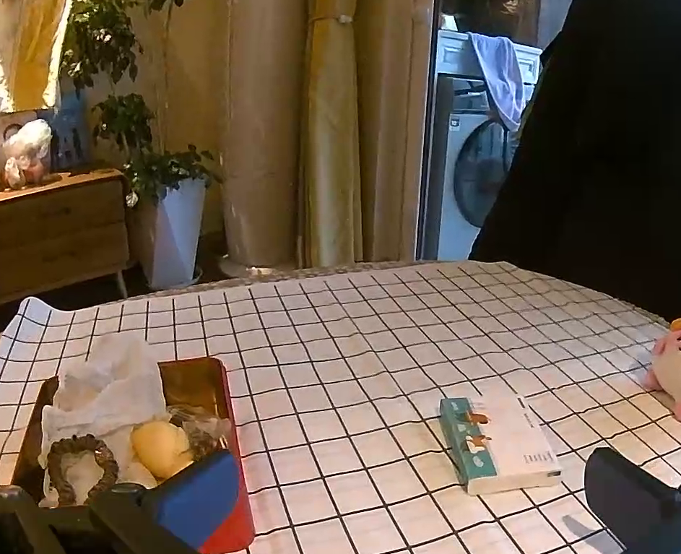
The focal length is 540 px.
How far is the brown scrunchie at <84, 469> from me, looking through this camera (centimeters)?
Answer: Depth: 37.0cm.
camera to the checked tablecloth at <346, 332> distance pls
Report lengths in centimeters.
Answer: I'd say 69.3cm.
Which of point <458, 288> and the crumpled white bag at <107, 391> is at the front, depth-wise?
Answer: the crumpled white bag at <107, 391>
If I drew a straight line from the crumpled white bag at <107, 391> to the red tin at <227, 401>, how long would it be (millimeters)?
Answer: Straight line: 104mm.
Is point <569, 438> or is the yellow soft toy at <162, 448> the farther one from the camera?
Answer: Looks like point <569, 438>.
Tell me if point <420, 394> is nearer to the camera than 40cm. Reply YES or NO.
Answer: NO
